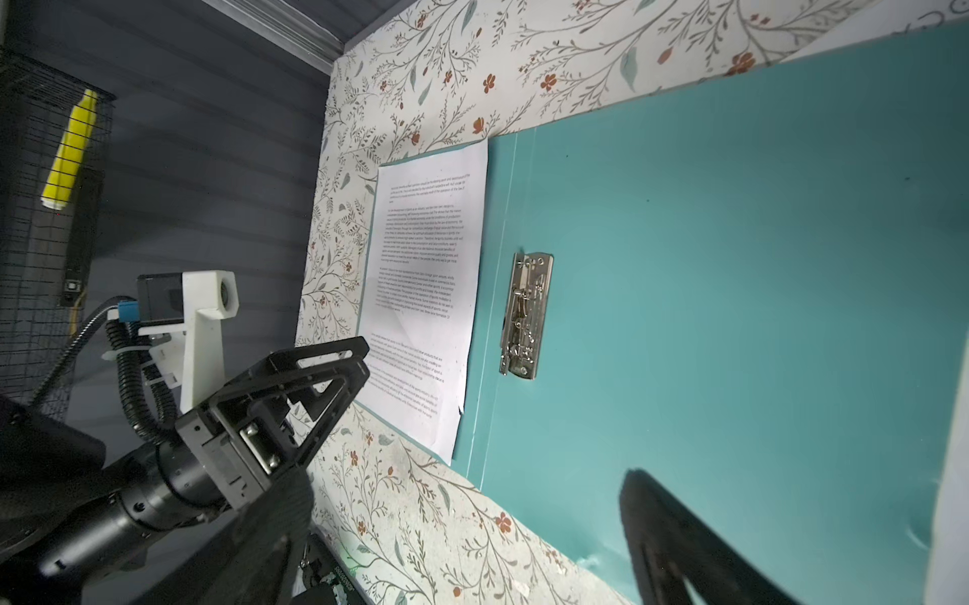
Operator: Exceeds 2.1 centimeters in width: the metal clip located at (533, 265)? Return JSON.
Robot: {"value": true}
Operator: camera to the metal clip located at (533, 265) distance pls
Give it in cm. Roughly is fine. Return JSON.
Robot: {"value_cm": 29}
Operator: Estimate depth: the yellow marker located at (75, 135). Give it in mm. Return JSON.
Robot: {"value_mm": 336}
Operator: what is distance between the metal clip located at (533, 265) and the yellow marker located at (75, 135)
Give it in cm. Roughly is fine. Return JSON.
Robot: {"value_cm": 46}
